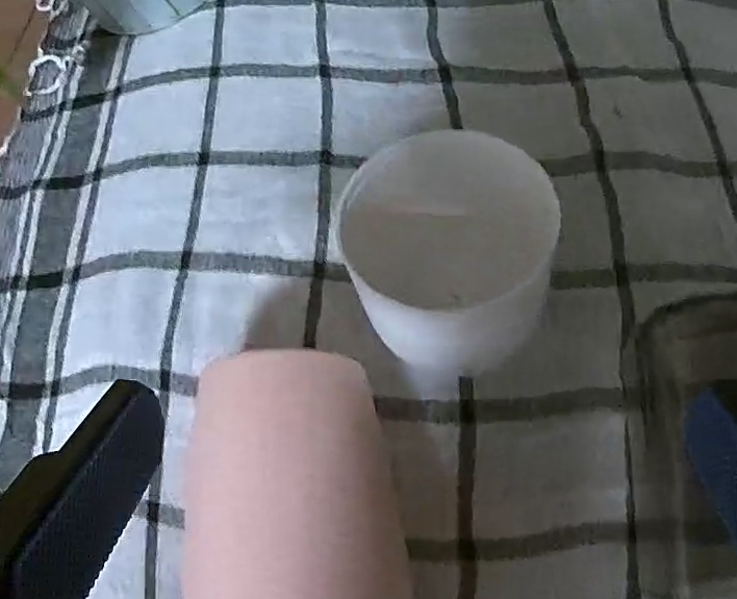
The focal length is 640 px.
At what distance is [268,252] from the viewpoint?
0.27m

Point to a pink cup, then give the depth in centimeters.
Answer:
(290, 526), 17.0 centimeters

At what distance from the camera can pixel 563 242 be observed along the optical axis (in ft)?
0.81

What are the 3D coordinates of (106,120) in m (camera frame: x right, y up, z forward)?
(-0.142, 0.091, 0.313)

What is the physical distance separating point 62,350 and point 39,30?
23.6 cm

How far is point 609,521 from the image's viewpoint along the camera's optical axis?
8.24 inches

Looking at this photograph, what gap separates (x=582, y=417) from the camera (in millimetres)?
224

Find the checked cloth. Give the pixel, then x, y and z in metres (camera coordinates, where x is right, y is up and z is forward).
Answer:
[640, 39], at (0.134, 0.126, 0.276)

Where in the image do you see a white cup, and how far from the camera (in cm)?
[449, 261], 18.6 cm

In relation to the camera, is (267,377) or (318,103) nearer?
(267,377)

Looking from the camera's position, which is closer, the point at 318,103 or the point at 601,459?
the point at 601,459

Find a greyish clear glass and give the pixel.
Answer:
(734,347)

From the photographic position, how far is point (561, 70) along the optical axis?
277 mm

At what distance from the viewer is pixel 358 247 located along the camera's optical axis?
192mm

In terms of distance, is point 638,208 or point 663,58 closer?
point 638,208

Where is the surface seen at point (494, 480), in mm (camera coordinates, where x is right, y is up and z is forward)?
(44, -66, 222)

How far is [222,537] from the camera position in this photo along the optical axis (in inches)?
6.71

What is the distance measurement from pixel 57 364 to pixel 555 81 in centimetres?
26.4

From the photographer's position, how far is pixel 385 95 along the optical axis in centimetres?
28.7

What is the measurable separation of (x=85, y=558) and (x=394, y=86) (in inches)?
9.97

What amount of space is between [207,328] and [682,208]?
0.20 meters
